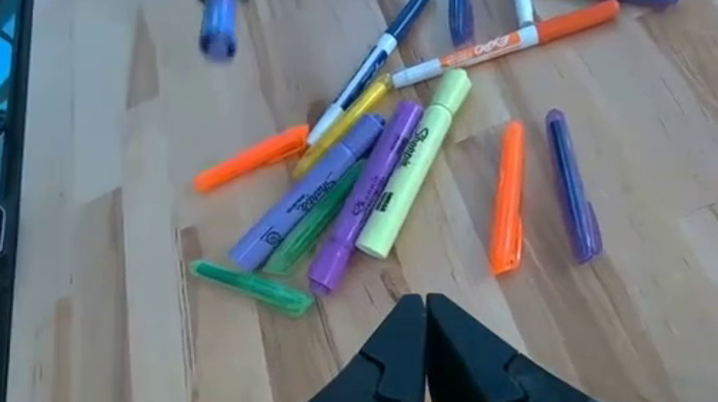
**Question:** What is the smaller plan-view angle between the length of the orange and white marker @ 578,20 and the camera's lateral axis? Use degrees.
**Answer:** 7

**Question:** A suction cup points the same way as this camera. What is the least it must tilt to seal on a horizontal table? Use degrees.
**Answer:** 32

